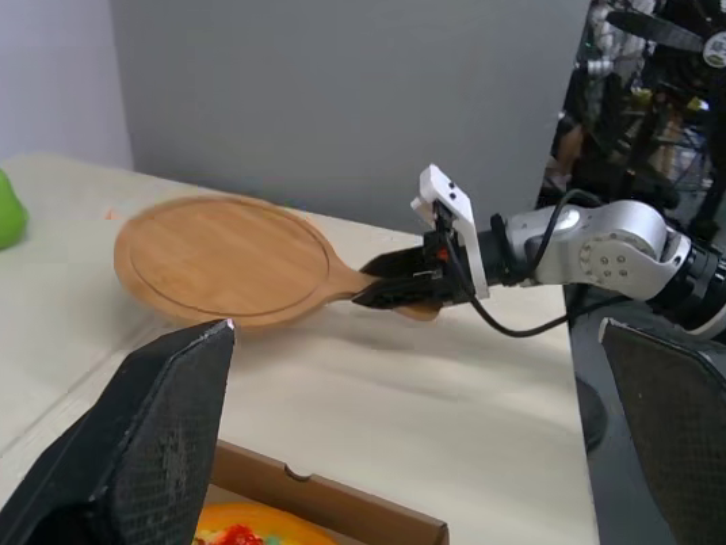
depth check: point <22, 239> vs point <591, 255>, which is farther
Answer in a sentence. Answer: When point <22, 239> and point <591, 255> are compared by camera distance, the farther is point <22, 239>.
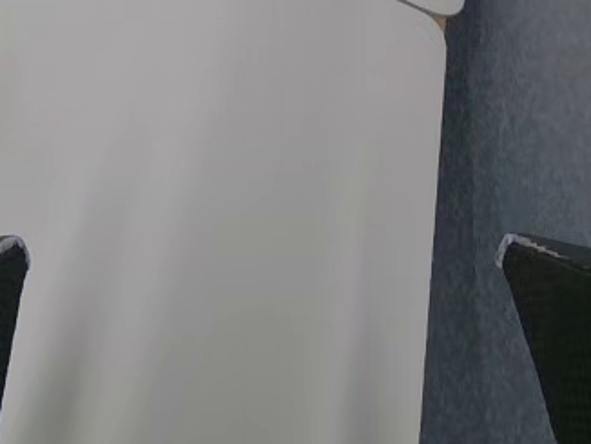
depth check: point <508, 153> vs point <127, 95>, which is farther
Answer in a sentence. Answer: When point <508, 153> and point <127, 95> are compared by camera distance, the farther is point <508, 153>.
